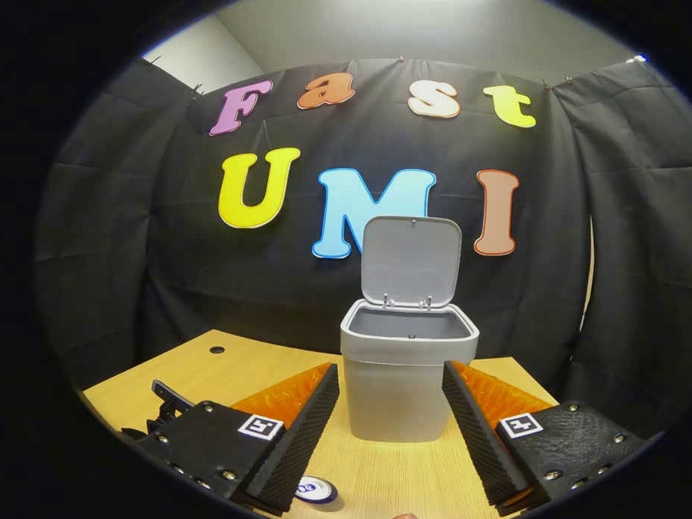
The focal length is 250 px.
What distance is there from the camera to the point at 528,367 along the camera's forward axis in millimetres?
585

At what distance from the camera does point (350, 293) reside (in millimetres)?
685

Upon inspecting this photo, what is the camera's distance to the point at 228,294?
0.779 meters

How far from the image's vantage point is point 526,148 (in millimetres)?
539

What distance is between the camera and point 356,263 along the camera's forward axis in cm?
66.9

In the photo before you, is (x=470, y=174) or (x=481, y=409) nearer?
(x=481, y=409)

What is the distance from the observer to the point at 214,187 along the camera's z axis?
73.7cm

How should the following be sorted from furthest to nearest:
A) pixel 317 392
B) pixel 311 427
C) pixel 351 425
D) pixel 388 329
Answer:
1. pixel 388 329
2. pixel 351 425
3. pixel 317 392
4. pixel 311 427

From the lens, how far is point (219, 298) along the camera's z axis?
788 mm

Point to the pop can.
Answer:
[317, 487]

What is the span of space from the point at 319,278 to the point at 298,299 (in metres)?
0.108

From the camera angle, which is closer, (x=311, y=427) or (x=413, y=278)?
(x=311, y=427)

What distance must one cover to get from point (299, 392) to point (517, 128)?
953 millimetres

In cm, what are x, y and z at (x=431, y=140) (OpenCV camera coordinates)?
(24.3, -42.2, 61.4)

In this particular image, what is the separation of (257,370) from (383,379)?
471mm

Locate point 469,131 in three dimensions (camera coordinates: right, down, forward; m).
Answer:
(0.373, -0.481, 0.587)

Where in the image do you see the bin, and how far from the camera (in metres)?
(409, 377), 0.283 metres

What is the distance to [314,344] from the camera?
2.433 ft

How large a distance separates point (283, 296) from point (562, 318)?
0.939m
